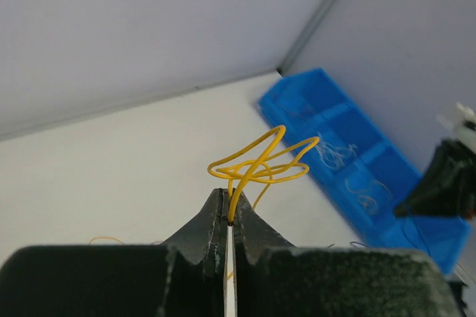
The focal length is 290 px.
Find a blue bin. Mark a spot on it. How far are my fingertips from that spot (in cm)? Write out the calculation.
Where the fingertips would meet: pixel (232, 191), depth ≈ 14.9 cm
Blue bin: pixel (347, 175), depth ≈ 72.5 cm
Forward = object depth - fingertip depth = 72.5 - 14.9 = 57.6 cm
Right of the fingertips ≈ 28.1 cm
Down from the fingertips ≈ 3.2 cm
Total distance = sqrt(forward^2 + right^2 + down^2) = sqrt(57.6^2 + 28.1^2 + 3.2^2) = 64.2 cm
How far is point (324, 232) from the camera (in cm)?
70.4
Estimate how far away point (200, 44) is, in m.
0.678
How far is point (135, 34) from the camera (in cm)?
53.8
